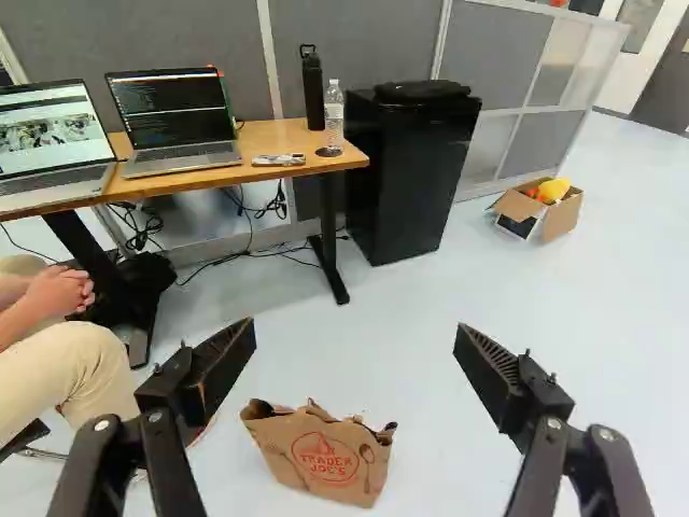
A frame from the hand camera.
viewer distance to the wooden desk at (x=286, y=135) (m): 0.923
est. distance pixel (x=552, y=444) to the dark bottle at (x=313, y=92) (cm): 104.6
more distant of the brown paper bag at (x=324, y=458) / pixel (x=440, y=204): pixel (x=440, y=204)
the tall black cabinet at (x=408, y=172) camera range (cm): 116.2
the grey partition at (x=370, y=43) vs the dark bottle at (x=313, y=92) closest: dark bottle
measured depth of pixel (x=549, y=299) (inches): 52.2
